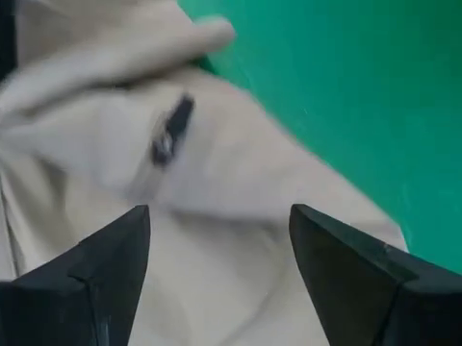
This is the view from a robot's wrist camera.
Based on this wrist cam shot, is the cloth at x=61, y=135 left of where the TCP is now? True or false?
True
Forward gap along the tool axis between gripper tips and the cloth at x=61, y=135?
Something like 8.6 centimetres.
